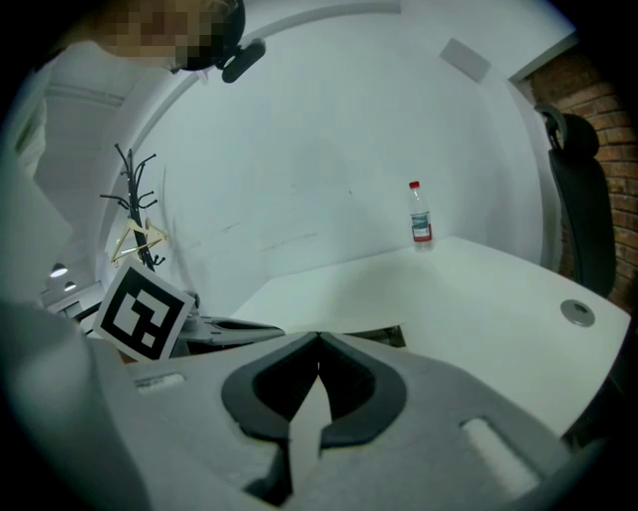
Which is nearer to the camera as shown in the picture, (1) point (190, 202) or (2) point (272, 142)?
(2) point (272, 142)

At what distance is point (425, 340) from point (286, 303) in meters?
0.34

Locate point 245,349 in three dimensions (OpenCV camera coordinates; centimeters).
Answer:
(-4.0, 5.2, 6.8)

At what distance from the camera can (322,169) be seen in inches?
20.95

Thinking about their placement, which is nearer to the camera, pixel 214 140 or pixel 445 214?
pixel 445 214

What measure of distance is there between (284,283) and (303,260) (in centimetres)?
13.0

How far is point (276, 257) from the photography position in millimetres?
651

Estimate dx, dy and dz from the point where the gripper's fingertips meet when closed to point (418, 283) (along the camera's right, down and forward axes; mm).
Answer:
(228, 15, 196)

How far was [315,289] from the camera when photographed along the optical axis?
1.429 feet

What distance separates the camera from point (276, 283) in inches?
23.02

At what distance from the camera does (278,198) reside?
0.59 meters

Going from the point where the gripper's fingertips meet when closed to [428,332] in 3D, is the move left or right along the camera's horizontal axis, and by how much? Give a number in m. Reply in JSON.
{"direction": "right", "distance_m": 0.165}

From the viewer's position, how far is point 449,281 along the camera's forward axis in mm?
263

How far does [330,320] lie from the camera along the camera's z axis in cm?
28.2

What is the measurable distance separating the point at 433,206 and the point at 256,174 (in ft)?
2.41

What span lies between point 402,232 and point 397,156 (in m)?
0.29

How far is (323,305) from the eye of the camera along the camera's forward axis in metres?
0.34

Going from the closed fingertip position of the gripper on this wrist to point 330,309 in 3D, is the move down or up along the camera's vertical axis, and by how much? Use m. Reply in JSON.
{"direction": "down", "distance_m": 0.071}

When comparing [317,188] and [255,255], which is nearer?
[317,188]

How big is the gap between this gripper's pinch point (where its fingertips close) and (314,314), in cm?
22.6

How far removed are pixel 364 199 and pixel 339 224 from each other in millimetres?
134

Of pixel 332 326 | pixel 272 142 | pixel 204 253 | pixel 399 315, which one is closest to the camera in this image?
pixel 399 315

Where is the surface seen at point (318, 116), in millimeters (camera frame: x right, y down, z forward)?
(-8, -550, 477)

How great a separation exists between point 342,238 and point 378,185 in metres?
0.24

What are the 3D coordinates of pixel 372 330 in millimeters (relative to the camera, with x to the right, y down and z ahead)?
(85, 126, 223)

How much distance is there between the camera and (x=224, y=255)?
70.0cm

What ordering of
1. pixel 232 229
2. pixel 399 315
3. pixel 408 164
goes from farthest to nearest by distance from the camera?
1. pixel 232 229
2. pixel 408 164
3. pixel 399 315
